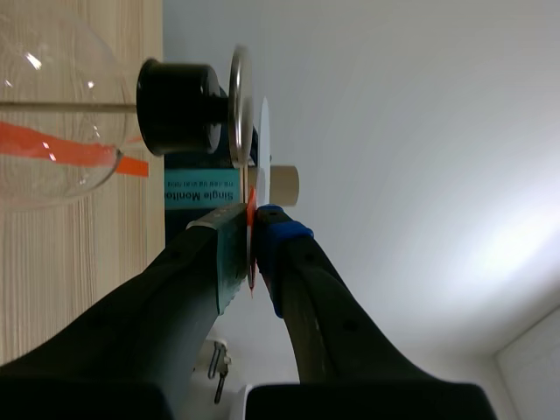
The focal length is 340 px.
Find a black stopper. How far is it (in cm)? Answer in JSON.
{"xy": [181, 109], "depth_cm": 12.9}
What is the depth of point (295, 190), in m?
0.637
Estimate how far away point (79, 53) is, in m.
0.284
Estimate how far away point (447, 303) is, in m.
1.788
